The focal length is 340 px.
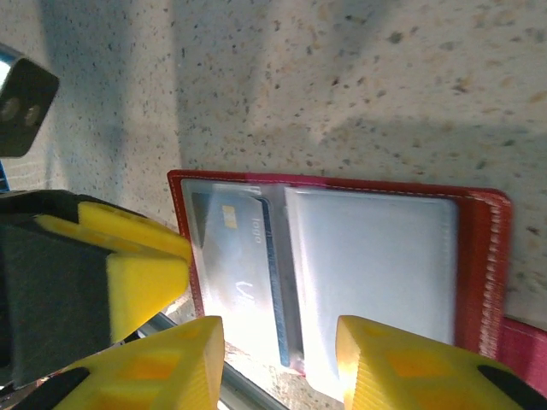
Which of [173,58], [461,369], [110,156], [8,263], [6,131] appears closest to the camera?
[461,369]

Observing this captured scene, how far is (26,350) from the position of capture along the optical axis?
0.116 m

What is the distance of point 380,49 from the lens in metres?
0.103

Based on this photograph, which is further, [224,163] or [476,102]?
[224,163]

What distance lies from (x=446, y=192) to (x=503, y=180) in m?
0.015

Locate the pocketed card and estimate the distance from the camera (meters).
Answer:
(232, 265), 0.168 meters

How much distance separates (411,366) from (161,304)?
10.2 cm

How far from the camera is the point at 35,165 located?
1.230 ft

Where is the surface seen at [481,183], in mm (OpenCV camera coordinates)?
(59, -7, 95)

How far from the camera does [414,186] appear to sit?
107 mm

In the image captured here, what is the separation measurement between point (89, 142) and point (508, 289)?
28.0cm

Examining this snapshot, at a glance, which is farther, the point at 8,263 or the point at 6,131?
the point at 6,131

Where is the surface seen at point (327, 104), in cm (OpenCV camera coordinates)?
(1.9, -3.7, 11.9)

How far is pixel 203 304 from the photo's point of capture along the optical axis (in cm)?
20.1

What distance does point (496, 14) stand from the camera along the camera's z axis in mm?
83

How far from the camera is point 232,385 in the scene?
8.75 inches

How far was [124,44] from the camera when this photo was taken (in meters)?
0.192

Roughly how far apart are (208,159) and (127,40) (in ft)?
0.286
